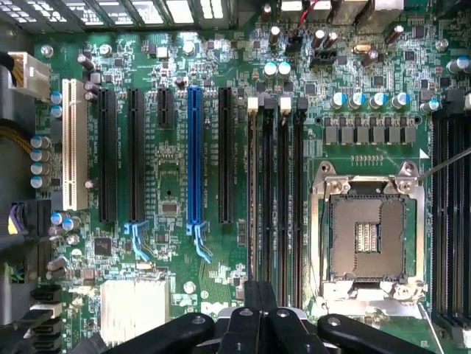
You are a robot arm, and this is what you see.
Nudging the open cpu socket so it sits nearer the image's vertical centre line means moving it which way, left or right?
left
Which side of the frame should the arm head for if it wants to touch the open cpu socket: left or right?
right
